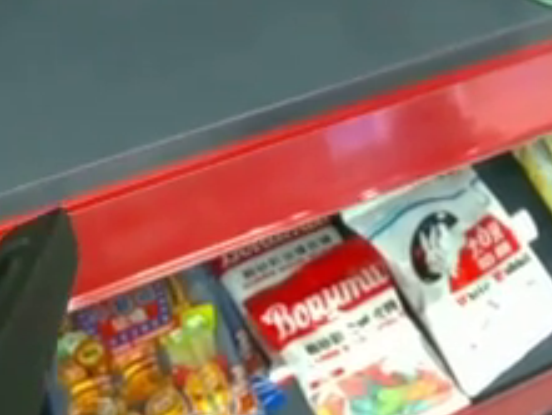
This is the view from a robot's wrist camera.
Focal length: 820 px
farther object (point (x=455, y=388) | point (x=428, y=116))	Point (x=455, y=388).
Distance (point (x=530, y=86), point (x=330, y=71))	3.4 inches.
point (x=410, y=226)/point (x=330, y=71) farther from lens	Point (x=410, y=226).
